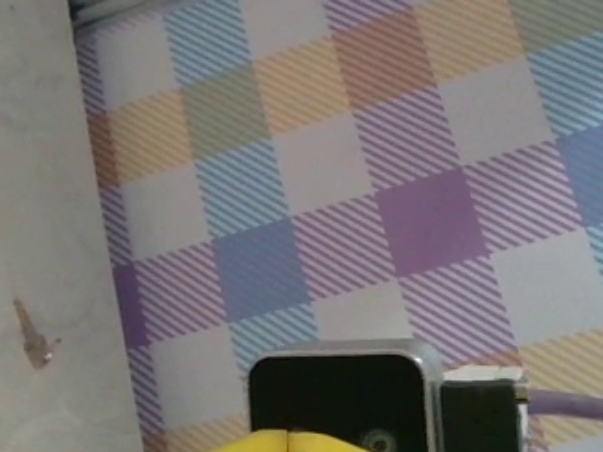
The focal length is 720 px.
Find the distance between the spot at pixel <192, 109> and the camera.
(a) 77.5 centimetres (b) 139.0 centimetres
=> (a)
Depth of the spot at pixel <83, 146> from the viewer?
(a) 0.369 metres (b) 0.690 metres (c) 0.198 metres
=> (b)
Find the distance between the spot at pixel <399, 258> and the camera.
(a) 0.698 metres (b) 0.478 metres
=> (a)
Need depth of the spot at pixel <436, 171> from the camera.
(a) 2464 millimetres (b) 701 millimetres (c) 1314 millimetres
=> (b)
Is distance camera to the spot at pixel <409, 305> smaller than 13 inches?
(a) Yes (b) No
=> (b)
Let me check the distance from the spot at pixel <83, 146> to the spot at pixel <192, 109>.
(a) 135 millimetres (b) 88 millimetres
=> (a)
